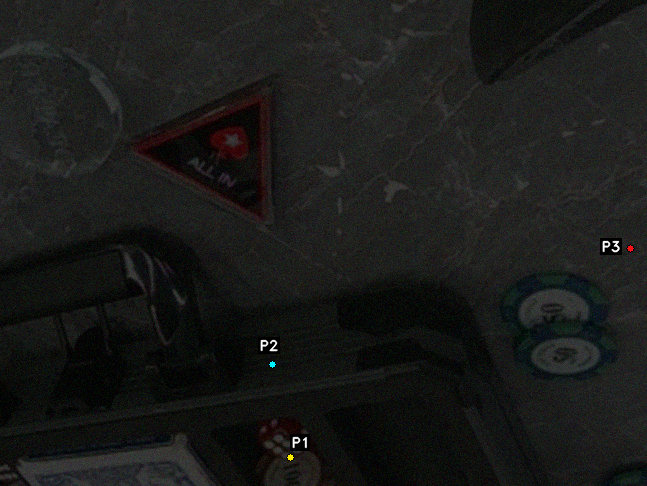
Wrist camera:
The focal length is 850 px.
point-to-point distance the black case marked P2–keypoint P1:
5.8 centimeters.
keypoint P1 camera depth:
38.0 centimeters.
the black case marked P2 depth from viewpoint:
34.4 centimeters.
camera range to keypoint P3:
33.4 centimeters.
